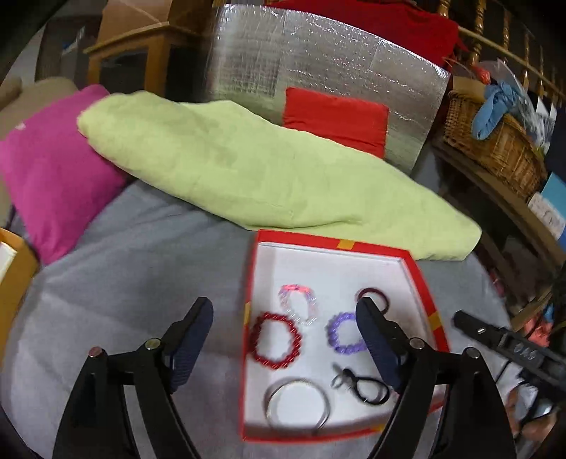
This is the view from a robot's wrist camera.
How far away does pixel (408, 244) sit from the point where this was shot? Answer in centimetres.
about 36.4 cm
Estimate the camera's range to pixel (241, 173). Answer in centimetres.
about 31.0 cm
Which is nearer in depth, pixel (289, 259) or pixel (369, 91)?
pixel (289, 259)
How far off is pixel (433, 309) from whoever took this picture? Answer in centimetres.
about 25.4 cm
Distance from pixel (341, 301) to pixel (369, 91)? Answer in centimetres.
about 82.2 cm
